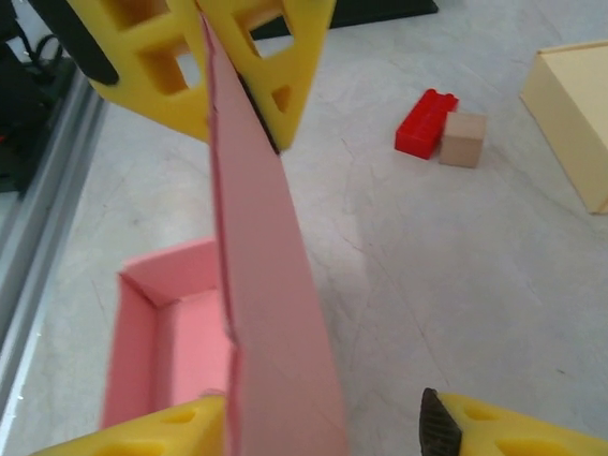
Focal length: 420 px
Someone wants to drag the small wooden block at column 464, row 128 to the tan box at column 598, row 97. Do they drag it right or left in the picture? right
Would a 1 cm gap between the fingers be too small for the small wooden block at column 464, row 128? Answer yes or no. yes
